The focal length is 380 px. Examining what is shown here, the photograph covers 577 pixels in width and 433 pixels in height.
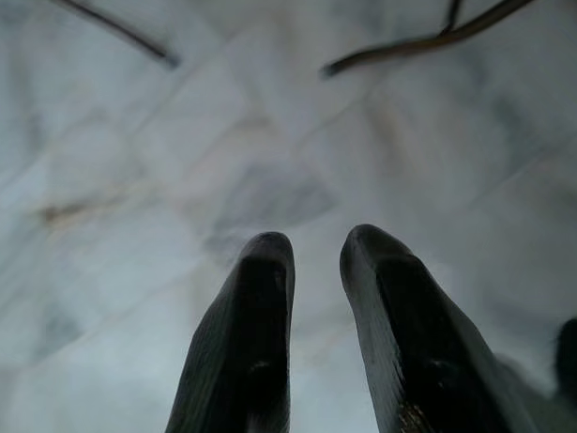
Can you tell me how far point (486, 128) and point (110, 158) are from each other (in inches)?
31.49

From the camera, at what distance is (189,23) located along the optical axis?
2.819 ft

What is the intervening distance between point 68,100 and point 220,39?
1.219ft

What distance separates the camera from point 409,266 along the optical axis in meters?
0.073

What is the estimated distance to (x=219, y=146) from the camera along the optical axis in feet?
2.638

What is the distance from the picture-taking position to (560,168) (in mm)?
769

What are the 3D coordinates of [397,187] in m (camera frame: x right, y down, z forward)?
(0.221, -0.058, 0.767)

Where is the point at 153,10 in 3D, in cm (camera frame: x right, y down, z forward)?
(-31.1, -47.3, 87.6)

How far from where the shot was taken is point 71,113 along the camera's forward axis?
856 millimetres

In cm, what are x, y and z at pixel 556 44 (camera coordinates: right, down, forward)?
(57.0, -36.5, 80.3)

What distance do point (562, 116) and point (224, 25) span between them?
0.746 m

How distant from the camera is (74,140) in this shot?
0.843 m

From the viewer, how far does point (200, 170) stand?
798mm

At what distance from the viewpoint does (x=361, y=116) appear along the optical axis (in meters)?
0.791

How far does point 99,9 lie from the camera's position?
894 millimetres

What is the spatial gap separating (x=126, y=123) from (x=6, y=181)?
308 mm

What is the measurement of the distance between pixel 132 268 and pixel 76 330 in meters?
0.178

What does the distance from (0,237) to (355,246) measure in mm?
994
